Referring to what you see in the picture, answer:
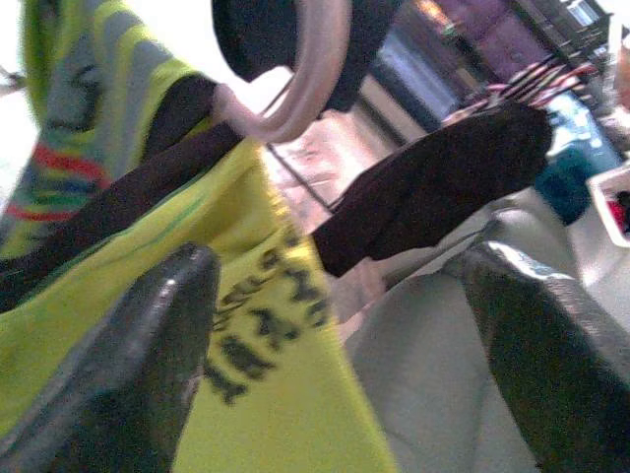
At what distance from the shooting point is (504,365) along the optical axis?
0.276 feet

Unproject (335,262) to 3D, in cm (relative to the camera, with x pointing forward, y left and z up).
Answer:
(82.7, -4.1, -6.2)

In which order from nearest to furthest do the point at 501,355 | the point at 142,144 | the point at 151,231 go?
the point at 501,355 < the point at 151,231 < the point at 142,144

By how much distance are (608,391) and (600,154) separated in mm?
1157

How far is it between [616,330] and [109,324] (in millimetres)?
82

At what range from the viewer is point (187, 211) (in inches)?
4.82

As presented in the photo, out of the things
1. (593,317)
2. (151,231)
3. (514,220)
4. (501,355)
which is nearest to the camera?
(593,317)

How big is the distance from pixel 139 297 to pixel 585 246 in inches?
40.35

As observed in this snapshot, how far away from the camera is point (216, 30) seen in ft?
1.909

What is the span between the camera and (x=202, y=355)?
0.090m

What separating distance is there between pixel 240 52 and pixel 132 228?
1.803 feet

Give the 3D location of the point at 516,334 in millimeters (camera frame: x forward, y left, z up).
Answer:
(79, -40, -20)

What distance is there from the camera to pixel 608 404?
0.058 meters

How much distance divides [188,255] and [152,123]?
0.080 m

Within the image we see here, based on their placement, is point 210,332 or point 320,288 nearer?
point 210,332

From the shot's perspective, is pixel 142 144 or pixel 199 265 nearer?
pixel 199 265

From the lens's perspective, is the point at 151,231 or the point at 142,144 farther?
the point at 142,144

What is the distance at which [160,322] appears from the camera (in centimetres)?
6.7

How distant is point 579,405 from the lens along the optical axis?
63 mm

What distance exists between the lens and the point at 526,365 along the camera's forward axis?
76 millimetres

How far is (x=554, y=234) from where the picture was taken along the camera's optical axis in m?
0.880

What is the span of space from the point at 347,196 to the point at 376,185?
0.075 m

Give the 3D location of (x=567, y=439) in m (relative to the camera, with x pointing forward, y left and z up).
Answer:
(0.066, -0.042, -0.034)
